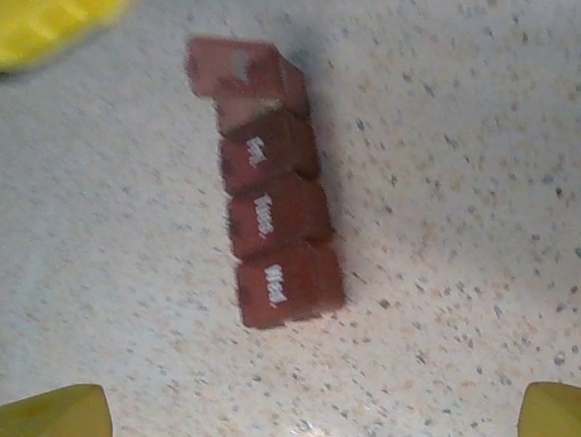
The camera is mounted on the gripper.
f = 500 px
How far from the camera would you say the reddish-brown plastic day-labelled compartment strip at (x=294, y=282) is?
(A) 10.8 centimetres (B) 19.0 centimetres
B

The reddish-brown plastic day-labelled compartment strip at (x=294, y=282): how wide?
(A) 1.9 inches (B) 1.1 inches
B

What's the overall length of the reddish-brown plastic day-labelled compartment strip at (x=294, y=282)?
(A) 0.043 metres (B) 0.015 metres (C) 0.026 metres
A

